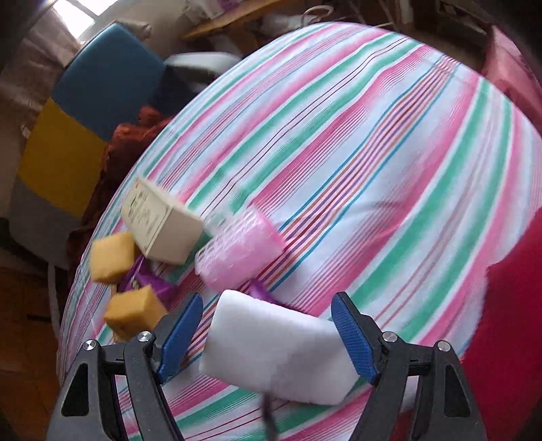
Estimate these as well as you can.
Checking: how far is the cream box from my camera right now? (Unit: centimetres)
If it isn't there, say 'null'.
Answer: about 16.1 centimeters
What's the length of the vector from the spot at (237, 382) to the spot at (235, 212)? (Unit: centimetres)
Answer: about 13.9 centimeters
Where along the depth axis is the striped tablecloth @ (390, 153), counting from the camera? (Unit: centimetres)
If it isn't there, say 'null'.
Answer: about 14.3 centimeters
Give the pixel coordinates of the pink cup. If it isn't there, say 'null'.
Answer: (241, 251)
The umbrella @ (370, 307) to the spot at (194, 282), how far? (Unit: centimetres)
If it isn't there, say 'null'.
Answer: null
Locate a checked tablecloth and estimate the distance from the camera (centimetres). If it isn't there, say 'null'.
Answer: null
